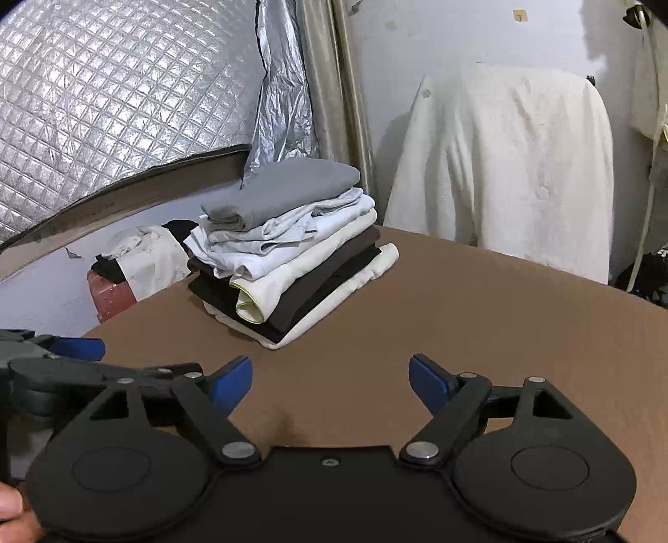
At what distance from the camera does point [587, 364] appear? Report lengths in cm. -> I'd say 37.4 cm.
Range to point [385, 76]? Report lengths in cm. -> 126.0 cm.
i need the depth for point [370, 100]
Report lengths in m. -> I'd say 1.358 m.
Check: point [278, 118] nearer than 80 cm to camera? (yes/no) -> no
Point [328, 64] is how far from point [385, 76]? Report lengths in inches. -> About 12.6 in.
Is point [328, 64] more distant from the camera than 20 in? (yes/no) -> yes
